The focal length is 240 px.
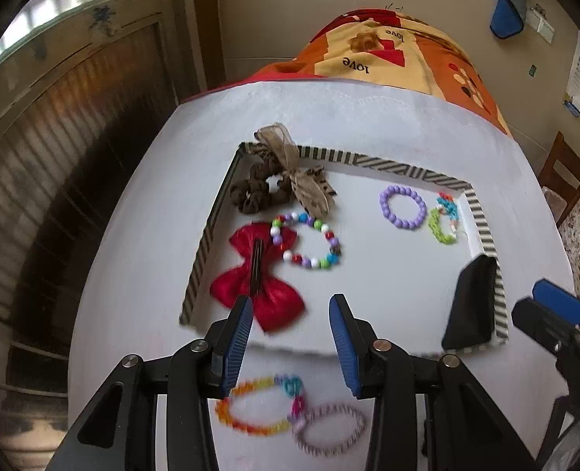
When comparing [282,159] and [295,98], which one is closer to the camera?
[282,159]

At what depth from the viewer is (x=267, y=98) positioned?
335mm

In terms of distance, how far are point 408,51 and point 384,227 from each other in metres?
0.443

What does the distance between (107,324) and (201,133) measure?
0.983 ft

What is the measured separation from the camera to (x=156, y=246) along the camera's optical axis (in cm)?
23.8

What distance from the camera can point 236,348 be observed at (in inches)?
3.32

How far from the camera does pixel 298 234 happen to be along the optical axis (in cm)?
25.2

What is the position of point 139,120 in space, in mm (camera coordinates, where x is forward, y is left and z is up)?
(388, 320, 247)

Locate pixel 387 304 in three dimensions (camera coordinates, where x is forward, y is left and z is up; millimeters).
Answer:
(215, -97, -69)

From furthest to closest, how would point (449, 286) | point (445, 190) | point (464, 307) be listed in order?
point (445, 190) > point (449, 286) > point (464, 307)

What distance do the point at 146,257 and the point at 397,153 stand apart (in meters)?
0.364

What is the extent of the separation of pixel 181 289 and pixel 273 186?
0.158 m

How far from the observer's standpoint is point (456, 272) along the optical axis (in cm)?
23.3

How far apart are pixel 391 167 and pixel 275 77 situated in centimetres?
24.7

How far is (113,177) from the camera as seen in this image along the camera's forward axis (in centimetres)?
35.3

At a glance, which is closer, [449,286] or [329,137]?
[449,286]

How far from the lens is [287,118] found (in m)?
0.329

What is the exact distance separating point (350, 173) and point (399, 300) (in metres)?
0.172

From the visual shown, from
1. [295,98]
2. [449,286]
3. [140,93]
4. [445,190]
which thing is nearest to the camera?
[449,286]

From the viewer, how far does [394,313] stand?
21.1 cm

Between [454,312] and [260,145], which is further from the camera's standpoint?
[260,145]

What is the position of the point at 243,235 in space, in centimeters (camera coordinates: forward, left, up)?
(23.5, 4.6, 0.0)

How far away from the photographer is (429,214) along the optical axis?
0.275 metres
